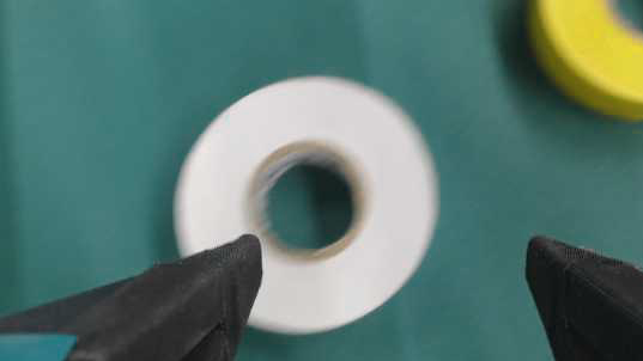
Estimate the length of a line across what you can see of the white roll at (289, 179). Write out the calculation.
Real size ~ 7.5 cm
Edges: (224, 112), (396, 290)
Size in the image = sqrt((396 - 224)**2 + (290 - 112)**2) = 248 px
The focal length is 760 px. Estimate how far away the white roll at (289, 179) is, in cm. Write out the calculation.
Depth = focal length * real size / size in the image = 760 * 7.5 / 248 = 23.0 cm
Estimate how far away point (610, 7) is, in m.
0.24
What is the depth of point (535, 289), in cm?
16.1
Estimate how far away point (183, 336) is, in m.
0.12
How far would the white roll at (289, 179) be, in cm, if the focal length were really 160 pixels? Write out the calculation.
Depth = focal length * real size / size in the image = 160 * 7.5 / 248 = 4.8 cm
